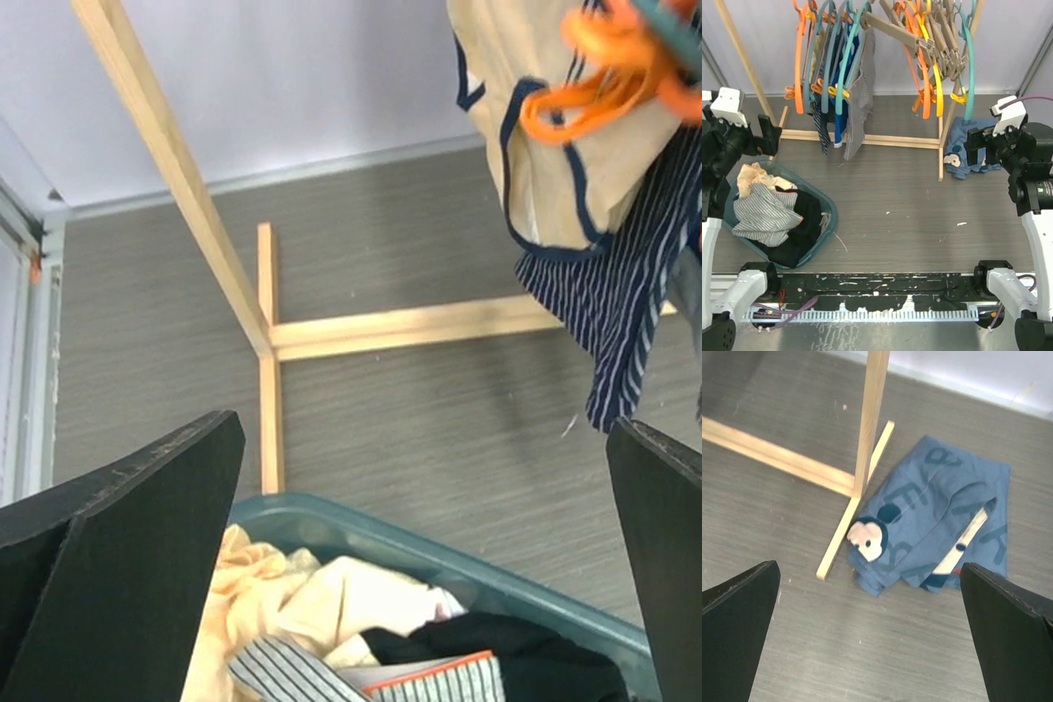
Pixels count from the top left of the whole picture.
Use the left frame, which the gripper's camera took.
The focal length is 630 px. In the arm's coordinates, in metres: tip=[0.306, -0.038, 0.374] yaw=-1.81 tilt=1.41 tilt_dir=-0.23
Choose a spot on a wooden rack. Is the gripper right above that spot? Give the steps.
Wooden rack: at (397, 325)
Where the gripper would land: (431, 619)
Gap right in the image ≈ -0.030 m
Gap up in the image ≈ 0.241 m
Image right, in the arm's axes = (cos(yaw), sin(yaw)) = (cos(-1.81), sin(-1.81)) = (-0.237, -0.972)
Image up, in the arm's axes = (-sin(yaw), cos(yaw)) = (0.972, -0.237)
Move = gap right × image right + gap up × image up = -0.030 × (-0.237, -0.972) + 0.241 × (0.972, -0.237) = (0.241, -0.028) m
Target = tip + move = (0.306, -0.038) + (0.241, -0.028) = (0.547, -0.066) m
Length of the move = √(0.241² + (-0.028)²) = 0.243 m
Lined up (within 0.02 m)? 0.243 ≥ 0.02, so no
